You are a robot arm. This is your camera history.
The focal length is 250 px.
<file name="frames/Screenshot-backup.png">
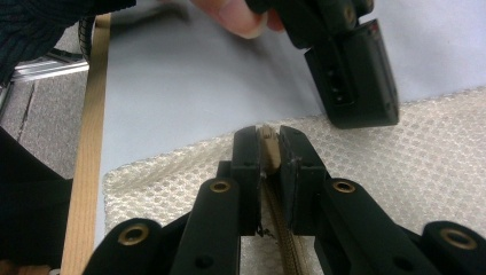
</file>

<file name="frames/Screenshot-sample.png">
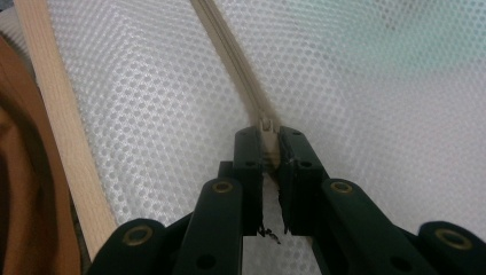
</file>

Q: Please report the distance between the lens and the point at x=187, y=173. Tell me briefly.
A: It's 119 mm away.
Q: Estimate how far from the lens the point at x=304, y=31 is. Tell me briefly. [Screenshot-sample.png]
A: About 141 mm from the camera.
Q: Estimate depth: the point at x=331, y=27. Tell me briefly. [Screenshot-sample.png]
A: 144 mm or so.
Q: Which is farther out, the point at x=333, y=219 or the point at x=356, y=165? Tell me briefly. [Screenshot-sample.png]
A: Farther: the point at x=356, y=165
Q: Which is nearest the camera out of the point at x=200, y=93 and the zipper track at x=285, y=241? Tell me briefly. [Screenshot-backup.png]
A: The zipper track at x=285, y=241 is the nearer one.
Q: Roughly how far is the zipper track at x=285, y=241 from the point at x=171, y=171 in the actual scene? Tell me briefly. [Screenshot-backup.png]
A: Approximately 56 mm.
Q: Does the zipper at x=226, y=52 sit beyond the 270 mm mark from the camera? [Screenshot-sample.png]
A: No
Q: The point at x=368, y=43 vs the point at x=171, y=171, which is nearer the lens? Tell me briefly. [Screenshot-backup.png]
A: It's the point at x=368, y=43.
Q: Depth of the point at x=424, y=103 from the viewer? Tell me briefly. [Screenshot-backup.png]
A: That's 115 mm.
